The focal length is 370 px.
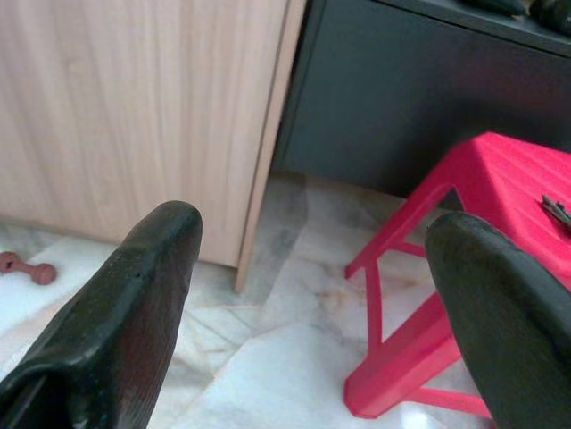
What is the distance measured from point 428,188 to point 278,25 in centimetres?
38.2

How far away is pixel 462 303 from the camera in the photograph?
0.276 feet

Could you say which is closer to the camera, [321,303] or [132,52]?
[132,52]

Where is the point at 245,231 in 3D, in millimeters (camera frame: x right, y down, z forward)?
(-73, 30, 617)

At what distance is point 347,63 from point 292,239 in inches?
18.15

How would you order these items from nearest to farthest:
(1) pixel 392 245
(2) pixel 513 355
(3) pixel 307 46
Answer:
1. (2) pixel 513 355
2. (3) pixel 307 46
3. (1) pixel 392 245

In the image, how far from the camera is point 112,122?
486 mm

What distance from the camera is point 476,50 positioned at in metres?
0.53

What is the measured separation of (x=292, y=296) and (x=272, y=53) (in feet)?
1.75

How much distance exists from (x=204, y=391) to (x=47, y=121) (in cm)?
48.3

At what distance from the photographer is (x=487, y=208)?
0.44 meters

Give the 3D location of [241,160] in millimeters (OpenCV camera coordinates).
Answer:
(-66, -73, 509)

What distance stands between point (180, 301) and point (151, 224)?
0.02 m

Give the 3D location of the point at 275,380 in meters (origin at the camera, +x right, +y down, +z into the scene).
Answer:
(-0.025, 0.304, 0.660)

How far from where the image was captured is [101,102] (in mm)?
465

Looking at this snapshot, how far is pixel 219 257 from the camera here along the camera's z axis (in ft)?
2.24

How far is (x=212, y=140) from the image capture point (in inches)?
19.29

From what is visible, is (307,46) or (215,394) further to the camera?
(215,394)

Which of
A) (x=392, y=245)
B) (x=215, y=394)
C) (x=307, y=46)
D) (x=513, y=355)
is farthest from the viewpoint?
(x=392, y=245)

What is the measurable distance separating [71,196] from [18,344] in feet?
0.86

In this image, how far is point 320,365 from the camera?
70.1 centimetres

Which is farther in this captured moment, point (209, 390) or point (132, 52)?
point (209, 390)

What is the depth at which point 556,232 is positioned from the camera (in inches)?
15.67
